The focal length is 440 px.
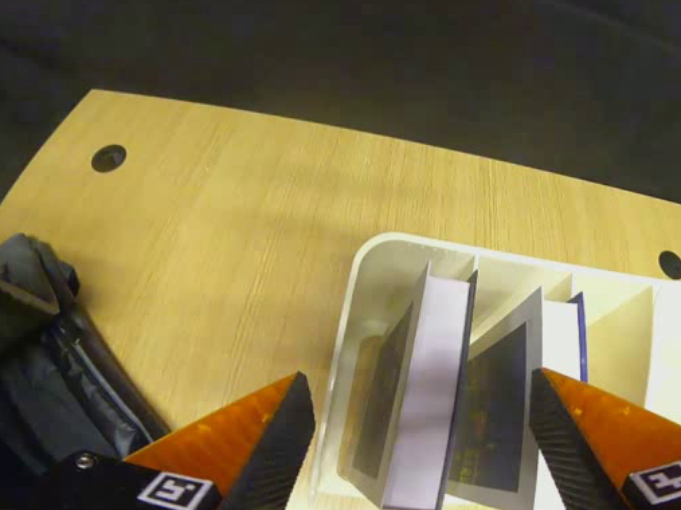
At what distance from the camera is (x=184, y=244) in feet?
1.684

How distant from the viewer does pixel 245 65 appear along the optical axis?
521mm

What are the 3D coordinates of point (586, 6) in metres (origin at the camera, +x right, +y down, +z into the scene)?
(0.241, -0.283, 0.311)

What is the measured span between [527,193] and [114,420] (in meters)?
0.614

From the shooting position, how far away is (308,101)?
0.572 m

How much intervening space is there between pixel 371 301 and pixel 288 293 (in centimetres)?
12.3

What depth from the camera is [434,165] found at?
591 mm

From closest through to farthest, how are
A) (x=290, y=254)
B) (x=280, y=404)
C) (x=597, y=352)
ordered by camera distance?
(x=280, y=404), (x=597, y=352), (x=290, y=254)

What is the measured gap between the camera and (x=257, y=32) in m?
0.458

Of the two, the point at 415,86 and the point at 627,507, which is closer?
the point at 627,507

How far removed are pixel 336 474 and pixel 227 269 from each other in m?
0.284

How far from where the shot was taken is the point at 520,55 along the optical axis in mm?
404

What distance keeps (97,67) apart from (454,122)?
1.912 feet

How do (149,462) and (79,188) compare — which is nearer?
(149,462)

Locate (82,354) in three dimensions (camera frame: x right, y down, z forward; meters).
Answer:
(-0.285, 0.130, 0.400)

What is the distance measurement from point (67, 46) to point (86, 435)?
2.045 feet

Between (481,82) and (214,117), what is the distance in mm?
410

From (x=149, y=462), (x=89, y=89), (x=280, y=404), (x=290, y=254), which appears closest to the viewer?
(x=149, y=462)

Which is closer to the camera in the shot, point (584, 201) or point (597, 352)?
point (597, 352)

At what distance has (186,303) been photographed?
47.4 centimetres

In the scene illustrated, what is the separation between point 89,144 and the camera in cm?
59.7

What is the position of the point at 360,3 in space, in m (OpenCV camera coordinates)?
(0.011, -0.303, 0.386)

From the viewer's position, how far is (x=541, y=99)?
1.514ft
